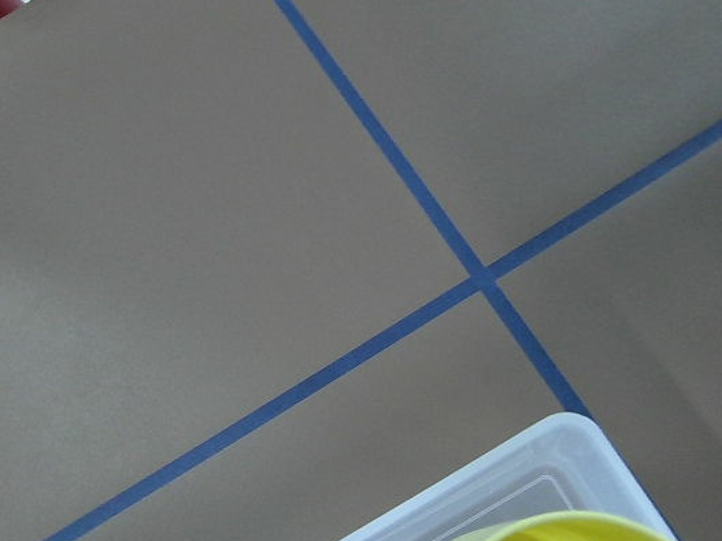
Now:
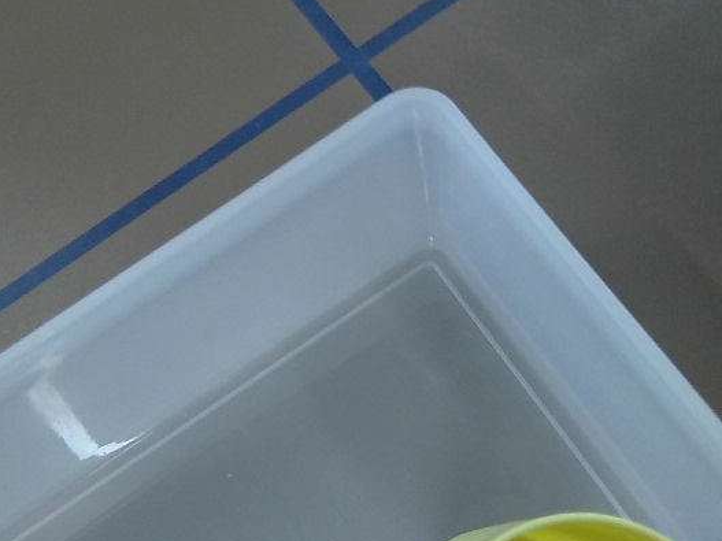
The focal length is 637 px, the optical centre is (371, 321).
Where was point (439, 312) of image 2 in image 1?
hidden
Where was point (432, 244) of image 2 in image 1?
[550, 460]
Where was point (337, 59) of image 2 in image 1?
[468, 277]
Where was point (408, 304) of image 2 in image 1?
[528, 511]
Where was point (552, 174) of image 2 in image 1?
[656, 404]
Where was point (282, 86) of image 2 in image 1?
[420, 297]
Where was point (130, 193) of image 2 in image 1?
[289, 382]
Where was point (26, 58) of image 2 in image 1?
[198, 247]
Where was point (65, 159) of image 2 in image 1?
[232, 345]
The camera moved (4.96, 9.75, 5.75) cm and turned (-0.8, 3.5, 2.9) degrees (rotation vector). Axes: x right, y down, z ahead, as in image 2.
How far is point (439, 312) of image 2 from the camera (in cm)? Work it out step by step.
In image 1: hidden, so can't triangulate
Depth ~ 27.5 cm
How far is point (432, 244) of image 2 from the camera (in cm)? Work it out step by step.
In image 1: (550, 460)
Lens distortion: small
Without the rotation = (550, 460) rotated by (0.8, -3.5, -2.9) degrees = (515, 441)
Parallax in y = 441 - 244 = 197 px
Pixels from centre = 441 - 321 = 120 px
Depth = (focal length * move down - pixels from centre * move ahead) / parallax = (637 * 9.75 - 120 * 5.75) / 197 = (6210.75 - 690) / 197 = 5520.75 / 197 = 28.0 cm
